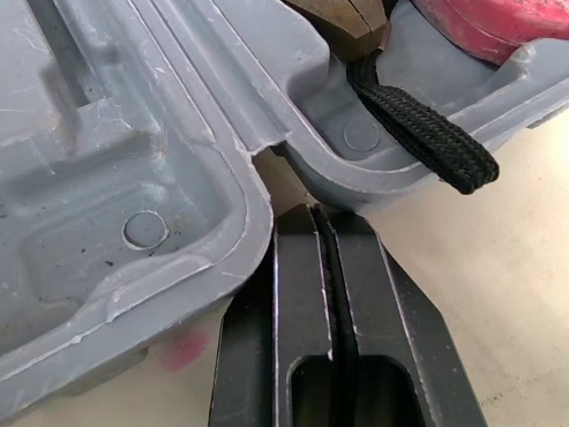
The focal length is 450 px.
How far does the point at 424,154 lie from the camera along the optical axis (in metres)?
0.079

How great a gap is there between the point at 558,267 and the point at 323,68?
7.7 centimetres

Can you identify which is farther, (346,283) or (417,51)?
(417,51)

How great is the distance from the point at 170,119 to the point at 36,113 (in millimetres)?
24

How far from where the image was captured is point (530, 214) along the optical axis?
119 millimetres

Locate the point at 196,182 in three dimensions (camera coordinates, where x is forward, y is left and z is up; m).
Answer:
(0.084, 0.016, 0.006)

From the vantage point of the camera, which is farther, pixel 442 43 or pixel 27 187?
pixel 442 43

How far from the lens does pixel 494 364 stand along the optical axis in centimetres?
10.3

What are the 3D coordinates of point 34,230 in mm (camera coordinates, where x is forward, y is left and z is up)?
(90, 51, -3)

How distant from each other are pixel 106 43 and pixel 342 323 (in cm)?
7.8

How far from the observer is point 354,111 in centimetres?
10.0

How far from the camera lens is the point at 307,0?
10.3 centimetres

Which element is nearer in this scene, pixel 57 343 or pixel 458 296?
pixel 57 343

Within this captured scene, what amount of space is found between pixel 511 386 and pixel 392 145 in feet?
0.195

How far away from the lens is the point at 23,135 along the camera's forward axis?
7.9 centimetres

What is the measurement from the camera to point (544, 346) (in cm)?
10.6

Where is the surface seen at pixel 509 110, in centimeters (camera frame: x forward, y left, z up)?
(8.4, -4.2, 1.9)

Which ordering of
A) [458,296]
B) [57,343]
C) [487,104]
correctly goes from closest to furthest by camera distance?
[57,343] < [487,104] < [458,296]

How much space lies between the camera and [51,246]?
8.9 cm

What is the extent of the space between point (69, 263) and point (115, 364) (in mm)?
32

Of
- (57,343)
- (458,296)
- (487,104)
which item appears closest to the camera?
(57,343)

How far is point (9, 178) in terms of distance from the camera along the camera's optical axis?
3.18 inches

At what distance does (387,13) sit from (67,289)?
0.308 ft
